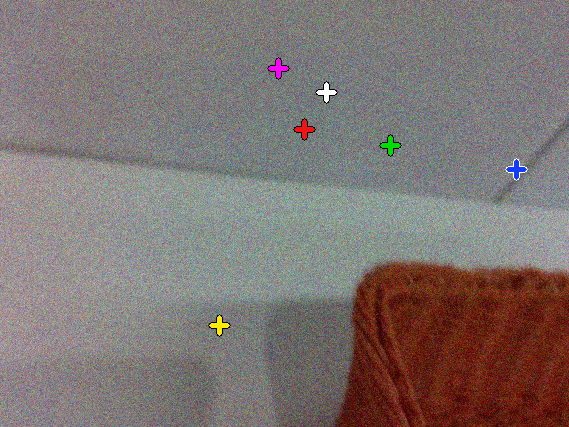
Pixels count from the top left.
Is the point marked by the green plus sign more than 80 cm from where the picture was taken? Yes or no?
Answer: No.
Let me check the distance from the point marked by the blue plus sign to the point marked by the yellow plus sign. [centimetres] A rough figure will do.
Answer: 28
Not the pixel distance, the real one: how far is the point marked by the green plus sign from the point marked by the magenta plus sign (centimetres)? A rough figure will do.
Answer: 11
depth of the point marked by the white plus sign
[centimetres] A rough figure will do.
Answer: 34
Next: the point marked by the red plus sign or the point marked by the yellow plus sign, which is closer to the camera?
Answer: point marked by the yellow plus sign
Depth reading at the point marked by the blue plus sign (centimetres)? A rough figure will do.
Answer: 44
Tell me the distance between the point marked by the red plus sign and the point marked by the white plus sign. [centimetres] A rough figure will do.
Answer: 3
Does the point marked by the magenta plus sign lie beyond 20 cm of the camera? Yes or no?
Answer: Yes.
